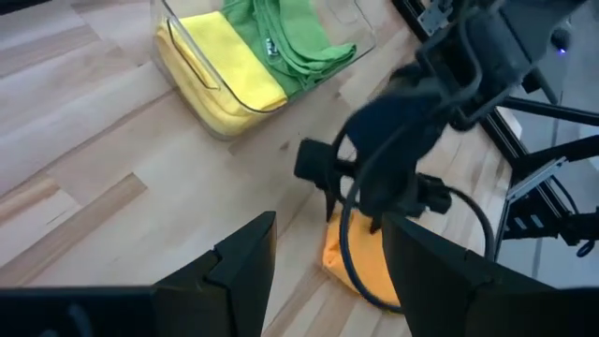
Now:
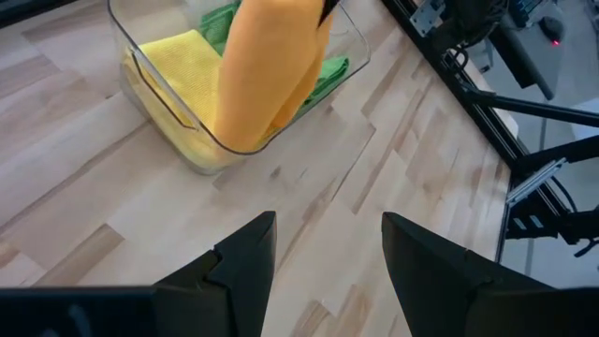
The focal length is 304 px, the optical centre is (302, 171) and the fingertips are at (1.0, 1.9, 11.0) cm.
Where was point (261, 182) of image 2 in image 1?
[271, 152]
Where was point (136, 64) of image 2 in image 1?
[170, 34]
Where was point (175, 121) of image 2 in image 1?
[199, 85]
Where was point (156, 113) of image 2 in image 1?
[182, 81]
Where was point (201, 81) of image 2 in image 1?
[222, 56]
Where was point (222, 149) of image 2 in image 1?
[240, 106]
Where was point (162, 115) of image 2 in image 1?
[187, 83]
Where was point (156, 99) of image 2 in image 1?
[184, 65]
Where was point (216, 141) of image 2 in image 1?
[236, 99]
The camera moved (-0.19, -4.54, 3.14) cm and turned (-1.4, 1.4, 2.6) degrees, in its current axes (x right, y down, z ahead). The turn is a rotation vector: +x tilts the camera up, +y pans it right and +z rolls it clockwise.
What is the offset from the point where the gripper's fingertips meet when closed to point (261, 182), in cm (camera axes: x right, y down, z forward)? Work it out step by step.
In image 1: (271, 152)
Lens distortion: small
Corrected for the turn = (271, 152) rotated by (1.4, -1.4, -2.6) degrees = (262, 146)
Shift in y = 146 - 182 = -36 px
Pixels from centre = 146 - 171 = -25 px
Depth = (focal length · move down - pixels from centre · move ahead) / shift = (304 · (-4.54) - (-25) · 3.14) / (-36) = (-1380.16 - (-78.5)) / (-36) = -1301.66 / (-36) = 36.2 cm
Right of the camera = (x - centre x) · depth / focal length = (261 - 302) · 36.2 / 304 = -4.9 cm
Down from the camera = (y - centre y) · depth / focal length = (182 - 171) · 36.2 / 304 = 1.3 cm
From the fingertips = (right, down, depth) - fingertips = (-4.9, 1.3, 36.2) - (1.0, 1.9, 11.0) = (-5.9, -0.6, 25.2) cm
Would closing now pinch that exact spot? no
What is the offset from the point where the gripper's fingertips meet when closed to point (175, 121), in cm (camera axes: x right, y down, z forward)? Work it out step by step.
In image 1: (199, 85)
Lens distortion: small
Corrected for the turn = (199, 85) rotated by (1.4, -1.4, -2.6) degrees = (186, 81)
Shift in y = 81 - 121 = -40 px
Pixels from centre = 81 - 171 = -90 px
Depth = (focal length · move down - pixels from centre · move ahead) / shift = (304 · (-4.54) - (-90) · 3.14) / (-40) = (-1380.16 - (-282.6)) / (-40) = -1097.56 / (-40) = 27.4 cm
Right of the camera = (x - centre x) · depth / focal length = (175 - 302) · 27.4 / 304 = -11.4 cm
Down from the camera = (y - centre y) · depth / focal length = (121 - 171) · 27.4 / 304 = -4.5 cm
From the fingertips = (right, down, depth) - fingertips = (-11.4, -4.5, 27.4) - (1.0, 1.9, 11.0) = (-12.4, -6.4, 16.4) cm
Would closing now pinch that exact spot? no
